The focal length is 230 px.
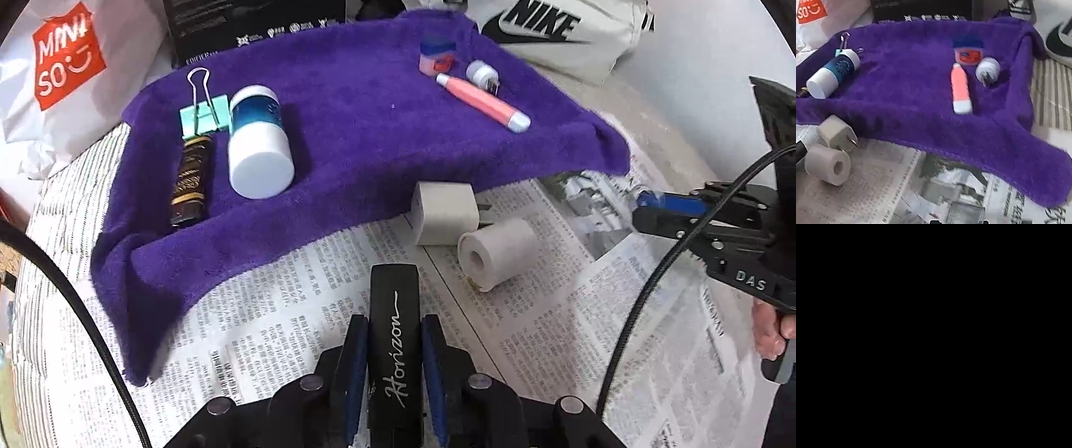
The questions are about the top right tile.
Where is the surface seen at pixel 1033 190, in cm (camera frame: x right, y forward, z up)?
(6.7, 13.2, -5.1)

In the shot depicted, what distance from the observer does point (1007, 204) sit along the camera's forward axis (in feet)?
0.45

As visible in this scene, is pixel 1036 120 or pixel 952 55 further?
pixel 952 55

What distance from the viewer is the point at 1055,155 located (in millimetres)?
125

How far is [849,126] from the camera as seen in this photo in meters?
0.19

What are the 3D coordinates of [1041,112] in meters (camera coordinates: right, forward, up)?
(0.104, 0.203, 0.004)

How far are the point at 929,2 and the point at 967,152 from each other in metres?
0.34

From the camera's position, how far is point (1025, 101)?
0.543 feet

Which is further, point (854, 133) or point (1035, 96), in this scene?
point (1035, 96)

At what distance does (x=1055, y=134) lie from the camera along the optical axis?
0.574ft

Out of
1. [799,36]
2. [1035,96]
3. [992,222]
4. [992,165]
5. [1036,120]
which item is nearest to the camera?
[992,222]

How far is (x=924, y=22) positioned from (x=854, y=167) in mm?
248

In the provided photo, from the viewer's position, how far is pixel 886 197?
15.8cm

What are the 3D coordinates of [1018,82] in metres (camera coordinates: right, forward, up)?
(0.072, 0.186, 0.028)

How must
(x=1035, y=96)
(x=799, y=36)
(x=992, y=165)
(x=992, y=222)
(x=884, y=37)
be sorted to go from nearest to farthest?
1. (x=992, y=222)
2. (x=992, y=165)
3. (x=1035, y=96)
4. (x=884, y=37)
5. (x=799, y=36)

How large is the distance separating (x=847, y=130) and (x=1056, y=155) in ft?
0.56

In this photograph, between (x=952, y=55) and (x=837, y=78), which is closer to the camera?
(x=837, y=78)

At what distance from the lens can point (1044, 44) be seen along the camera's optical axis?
267 mm

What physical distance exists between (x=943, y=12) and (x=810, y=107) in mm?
293

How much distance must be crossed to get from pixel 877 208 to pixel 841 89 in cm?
18.4

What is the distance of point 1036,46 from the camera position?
0.879 feet

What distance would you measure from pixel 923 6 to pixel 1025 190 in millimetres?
382

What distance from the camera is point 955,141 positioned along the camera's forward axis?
162 millimetres
